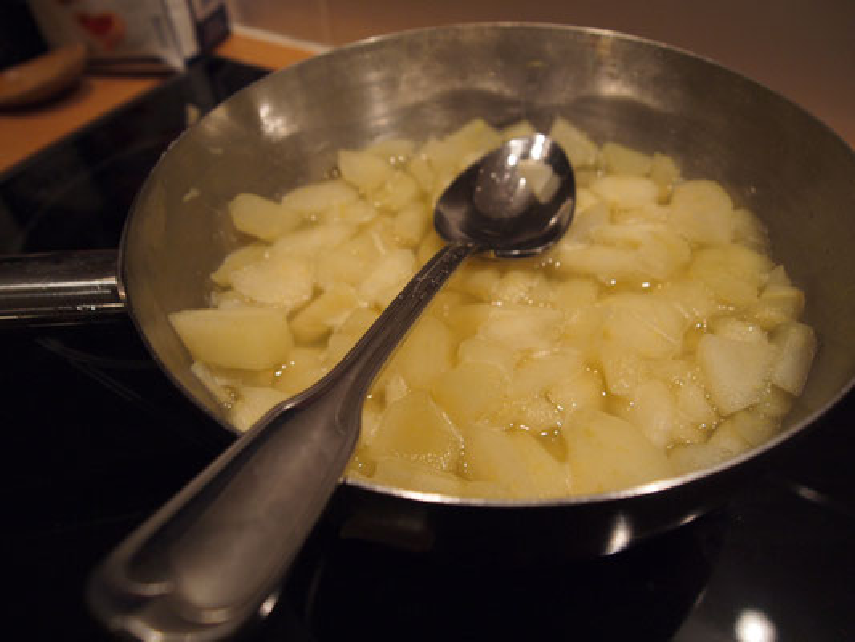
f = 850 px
Query: Tell me how far into the scene the spot at (560, 265) sits, measured from the camera. No need to be exact.
Result: about 265 mm
Query: Find the distance between the diced fruit piece @ (235, 336) and the camera. No need to be exact.
Result: about 225 mm
Query: Give the 3D distance separating the spoon bowl @ (510, 199) and the diced fruit piece @ (235, 336). No need to be exact.
Result: about 107 mm
Query: Is the separation between the spoon bowl @ (510, 199) and the camera under 510 mm?
Result: yes
Query: Distance between the spot at (719, 143) and the spot at (300, 169) please
No need to be exact.
Result: about 143 mm
Query: Estimate the camera's range to the spot at (63, 239). No need to be exact.
Result: about 298 mm
Query: camera to the spot at (719, 143) distance pls
No need to be exact.
Result: about 280 mm
Query: In this picture, how far from the camera is the spot at (300, 169)? No need to be exact.
Result: about 299 mm
